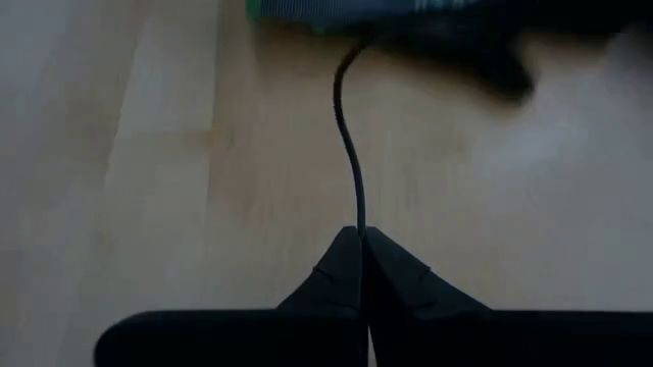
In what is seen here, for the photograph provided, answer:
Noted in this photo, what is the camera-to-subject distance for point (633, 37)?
0.206 m

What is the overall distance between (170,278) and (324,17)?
0.154m

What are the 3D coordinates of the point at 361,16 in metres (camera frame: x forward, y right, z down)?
(0.188, 0.018, -0.096)

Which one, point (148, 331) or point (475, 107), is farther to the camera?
point (475, 107)

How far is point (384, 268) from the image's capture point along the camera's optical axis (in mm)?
76

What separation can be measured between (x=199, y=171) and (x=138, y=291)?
0.160 ft

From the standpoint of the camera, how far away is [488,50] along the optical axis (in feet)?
0.616

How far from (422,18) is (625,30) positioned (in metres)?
0.136

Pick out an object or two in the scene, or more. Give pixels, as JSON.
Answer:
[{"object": "wire", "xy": [351, 153]}]

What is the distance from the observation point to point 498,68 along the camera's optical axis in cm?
18.2

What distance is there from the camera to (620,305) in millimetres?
123

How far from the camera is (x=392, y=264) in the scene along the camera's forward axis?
0.254 feet

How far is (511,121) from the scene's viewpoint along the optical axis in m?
0.164

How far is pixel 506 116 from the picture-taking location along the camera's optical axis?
165mm

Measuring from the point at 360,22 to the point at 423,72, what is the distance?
0.048 metres

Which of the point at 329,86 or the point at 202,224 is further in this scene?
the point at 329,86

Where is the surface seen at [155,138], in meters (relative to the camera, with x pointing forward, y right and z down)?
(0.142, -0.075, -0.020)

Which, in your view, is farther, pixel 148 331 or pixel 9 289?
pixel 9 289
